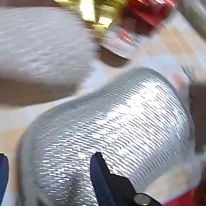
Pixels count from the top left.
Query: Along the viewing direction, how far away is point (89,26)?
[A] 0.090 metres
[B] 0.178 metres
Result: B
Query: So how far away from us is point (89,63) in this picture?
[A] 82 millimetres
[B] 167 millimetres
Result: B
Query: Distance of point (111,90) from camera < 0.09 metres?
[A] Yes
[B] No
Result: B
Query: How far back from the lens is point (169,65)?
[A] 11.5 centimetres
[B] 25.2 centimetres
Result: B
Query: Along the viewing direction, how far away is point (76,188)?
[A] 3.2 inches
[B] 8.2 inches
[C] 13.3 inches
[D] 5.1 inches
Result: D
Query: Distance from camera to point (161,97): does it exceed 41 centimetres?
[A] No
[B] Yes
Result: A
